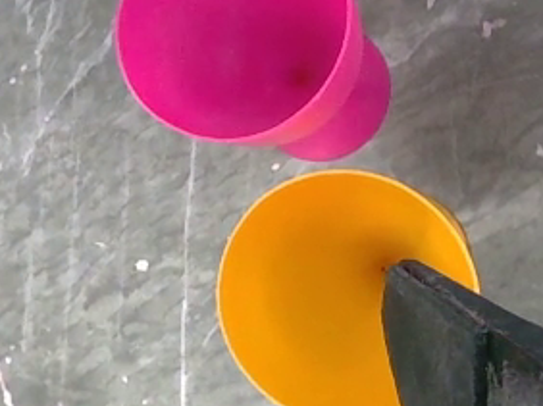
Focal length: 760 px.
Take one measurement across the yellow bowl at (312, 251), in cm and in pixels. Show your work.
Actual size: about 8.2 cm
Edges: (274, 400), (399, 184)
Size in the image = sqrt((399 - 274)^2 + (400 - 184)^2) = 250 px
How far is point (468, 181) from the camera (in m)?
0.383
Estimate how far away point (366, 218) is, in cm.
27.0
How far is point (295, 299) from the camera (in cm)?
28.0
